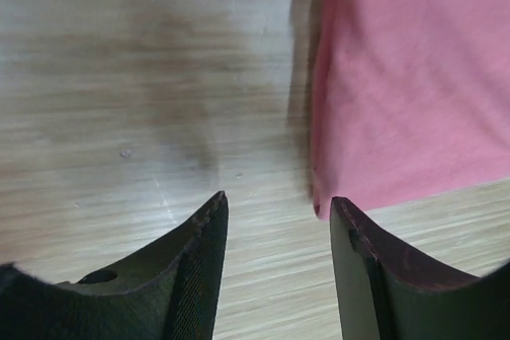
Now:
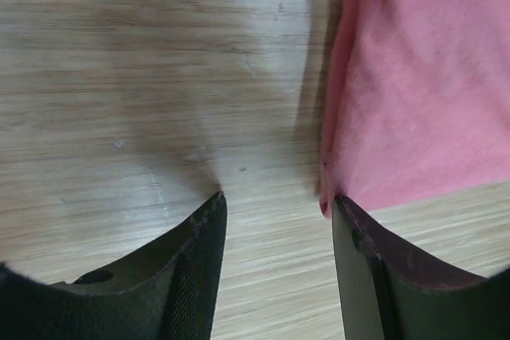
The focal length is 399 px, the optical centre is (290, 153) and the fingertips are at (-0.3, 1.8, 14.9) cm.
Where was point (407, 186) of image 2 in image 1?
[393, 188]
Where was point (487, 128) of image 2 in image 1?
[467, 132]
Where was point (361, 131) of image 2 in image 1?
[343, 138]
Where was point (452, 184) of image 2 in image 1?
[439, 186]
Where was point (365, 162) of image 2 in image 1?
[350, 166]
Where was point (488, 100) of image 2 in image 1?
[462, 107]
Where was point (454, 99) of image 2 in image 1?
[430, 107]
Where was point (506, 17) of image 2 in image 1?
[473, 32]
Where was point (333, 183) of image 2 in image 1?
[323, 186]
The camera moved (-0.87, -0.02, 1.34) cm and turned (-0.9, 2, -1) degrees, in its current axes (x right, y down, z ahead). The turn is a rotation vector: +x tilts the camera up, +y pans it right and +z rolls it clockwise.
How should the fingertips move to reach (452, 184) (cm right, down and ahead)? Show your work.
Match in image 1: (439, 186)
Lens distortion: small
Without the rotation = (439, 186) rotated by (0.9, -2, 1) degrees = (423, 182)
Shift in x = 423 − 452 = -29 px
Pixels from centre = 423 − 290 = 133 px
Depth = (focal length × move right − pixels from centre × move ahead) ÷ shift = (399 × (-0.87) − 133 × 1.34) ÷ (-29) = (-347.13 − 178.22) ÷ (-29) = -525.35 ÷ (-29) = 18.1 cm
Right of the camera = (x − centre x) × depth ÷ focal length = (452 − 290) × 18.1 ÷ 399 = 7.3 cm
Down from the camera = (y − centre y) × depth ÷ focal length = (184 − 153) × 18.1 ÷ 399 = 1.4 cm
Offset = (right, down, depth) − fingertips = (7.3, 1.4, 18.1) − (-0.3, 1.8, 14.9) = (7.6, -0.4, 3.2) cm
Would the fingertips close on that exact spot? no
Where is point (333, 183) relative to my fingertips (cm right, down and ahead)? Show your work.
Match in image 1: (323, 186)
Lens distortion: small
Without the rotation = (323, 186) rotated by (0.9, -2, 1) degrees = (308, 180)
Shift in x = 308 − 333 = -25 px
Pixels from centre = 308 − 290 = 18 px
Depth = (focal length × move right − pixels from centre × move ahead) ÷ shift = (399 × (-0.87) − 18 × 1.34) ÷ (-25) = (-347.13 − 24.12) ÷ (-25) = -371.25 ÷ (-25) = 14.8 cm
Right of the camera = (x − centre x) × depth ÷ focal length = (333 − 290) × 14.8 ÷ 399 = 1.6 cm
Down from the camera = (y − centre y) × depth ÷ focal length = (183 − 153) × 14.8 ÷ 399 = 1.1 cm
Offset = (right, down, depth) − fingertips = (1.6, 1.1, 14.8) − (-0.3, 1.8, 14.9) = (1.9, -0.7, -0.1) cm
Would the fingertips close on that exact spot? yes
